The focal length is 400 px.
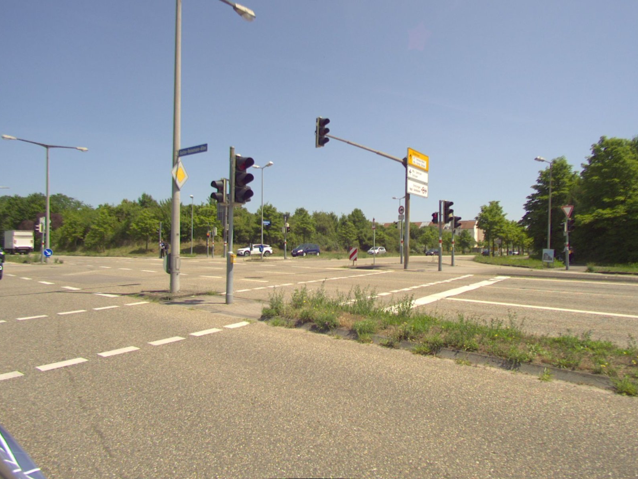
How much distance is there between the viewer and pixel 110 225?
6579 centimetres

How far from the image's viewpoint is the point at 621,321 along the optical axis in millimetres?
7479

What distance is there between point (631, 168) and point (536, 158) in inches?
325

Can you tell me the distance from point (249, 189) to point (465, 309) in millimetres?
5535

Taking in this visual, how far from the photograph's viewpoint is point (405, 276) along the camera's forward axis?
1777cm

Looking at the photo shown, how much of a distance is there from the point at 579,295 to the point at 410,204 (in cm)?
1096

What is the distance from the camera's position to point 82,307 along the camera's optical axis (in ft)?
30.9

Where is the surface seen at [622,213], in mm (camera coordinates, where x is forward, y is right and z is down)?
(28282, 21375, -1779)

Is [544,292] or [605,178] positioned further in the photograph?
[605,178]

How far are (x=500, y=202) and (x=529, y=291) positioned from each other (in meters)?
47.7

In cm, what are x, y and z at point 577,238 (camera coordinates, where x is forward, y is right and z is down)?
(3547, 2293, -13)

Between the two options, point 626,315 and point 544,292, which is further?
point 544,292

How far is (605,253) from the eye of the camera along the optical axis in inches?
1222

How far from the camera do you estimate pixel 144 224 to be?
5788 centimetres

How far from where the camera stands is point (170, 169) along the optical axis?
1091cm

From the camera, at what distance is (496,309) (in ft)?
29.0

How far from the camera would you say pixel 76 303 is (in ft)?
32.6

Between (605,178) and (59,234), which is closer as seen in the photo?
(605,178)

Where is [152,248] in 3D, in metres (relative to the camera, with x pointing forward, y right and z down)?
(61.07, -25.60, 1.28)

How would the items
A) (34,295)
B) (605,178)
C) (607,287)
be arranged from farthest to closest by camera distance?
(605,178) → (607,287) → (34,295)

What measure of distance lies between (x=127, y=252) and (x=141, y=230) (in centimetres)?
540

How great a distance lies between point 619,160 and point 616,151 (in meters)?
1.27

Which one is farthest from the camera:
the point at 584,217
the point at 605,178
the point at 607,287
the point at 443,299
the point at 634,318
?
the point at 605,178
